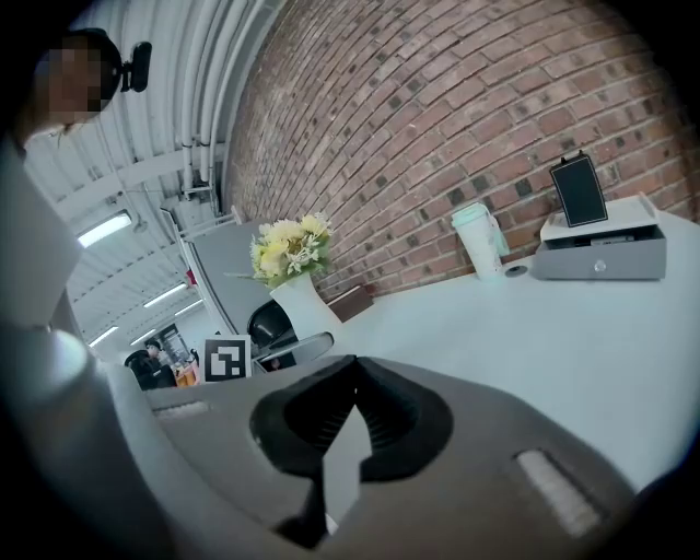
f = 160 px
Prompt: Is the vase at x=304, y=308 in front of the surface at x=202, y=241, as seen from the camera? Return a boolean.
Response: True

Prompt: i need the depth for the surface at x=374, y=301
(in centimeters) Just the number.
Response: 75.4

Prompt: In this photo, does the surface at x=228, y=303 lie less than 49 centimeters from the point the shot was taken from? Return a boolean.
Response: False

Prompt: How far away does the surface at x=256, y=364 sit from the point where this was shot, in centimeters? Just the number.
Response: 18.6

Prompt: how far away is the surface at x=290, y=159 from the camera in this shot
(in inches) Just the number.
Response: 29.4

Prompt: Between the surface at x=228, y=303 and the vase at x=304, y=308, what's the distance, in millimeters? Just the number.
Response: 757

